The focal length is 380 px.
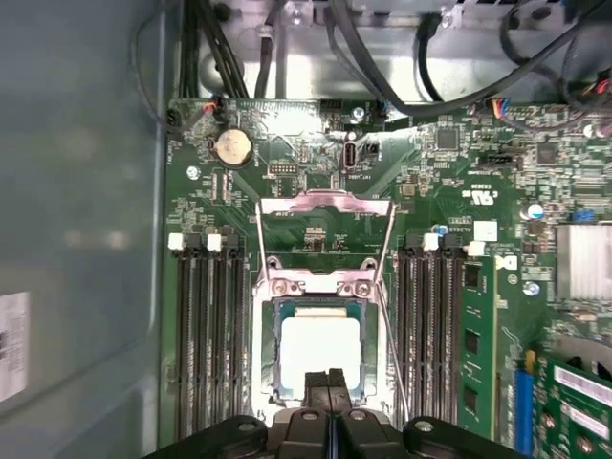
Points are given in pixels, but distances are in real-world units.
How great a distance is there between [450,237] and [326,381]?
104 millimetres

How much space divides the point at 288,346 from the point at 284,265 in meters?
0.045

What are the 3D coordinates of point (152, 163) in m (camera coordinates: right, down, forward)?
(-0.083, -0.039, 0.208)

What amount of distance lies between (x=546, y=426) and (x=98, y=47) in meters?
0.274

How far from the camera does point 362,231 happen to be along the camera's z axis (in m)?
0.217

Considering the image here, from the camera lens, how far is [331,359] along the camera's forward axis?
0.677ft

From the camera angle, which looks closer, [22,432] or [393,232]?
[22,432]

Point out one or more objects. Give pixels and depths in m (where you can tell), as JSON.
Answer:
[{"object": "green motherboard", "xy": [288, 154], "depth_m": 0.219}, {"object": "cpu cover", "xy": [325, 203]}]

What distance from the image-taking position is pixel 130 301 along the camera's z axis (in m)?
0.185

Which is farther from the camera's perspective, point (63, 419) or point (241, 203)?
point (241, 203)

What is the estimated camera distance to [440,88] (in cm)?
23.4

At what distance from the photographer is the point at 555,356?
0.191m

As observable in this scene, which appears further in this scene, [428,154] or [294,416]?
[428,154]

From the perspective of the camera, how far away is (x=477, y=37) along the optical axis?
9.26 inches

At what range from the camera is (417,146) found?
21.9 cm

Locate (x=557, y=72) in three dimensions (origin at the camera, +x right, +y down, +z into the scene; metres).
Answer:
(0.147, -0.094, 0.218)

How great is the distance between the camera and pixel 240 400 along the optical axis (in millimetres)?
212

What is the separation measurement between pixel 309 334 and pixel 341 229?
61 mm
